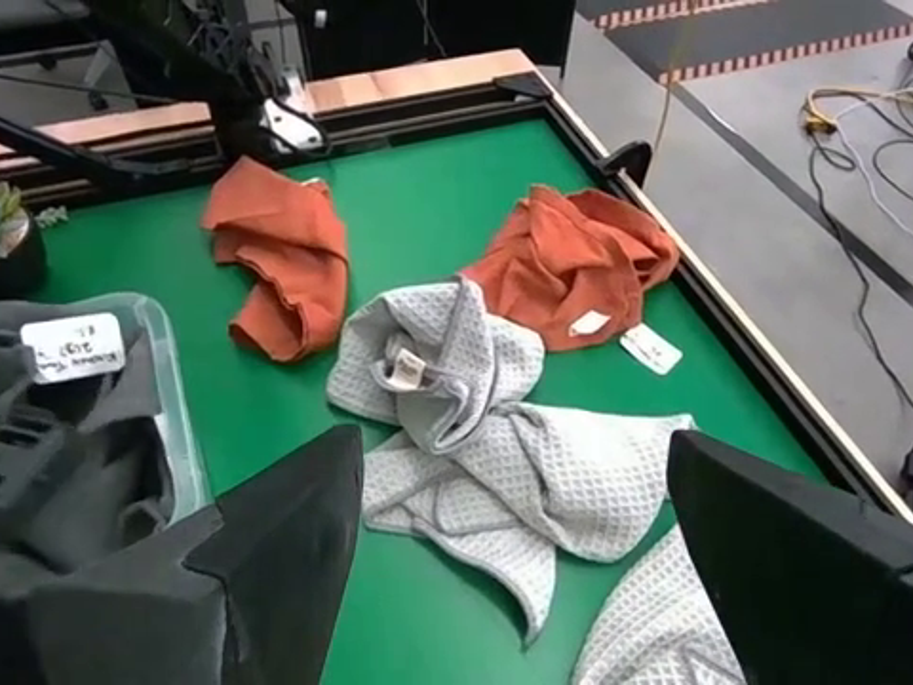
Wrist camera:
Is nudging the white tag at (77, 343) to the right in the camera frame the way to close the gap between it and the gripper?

Yes.

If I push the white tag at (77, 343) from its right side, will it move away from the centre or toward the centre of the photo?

Away from the centre.

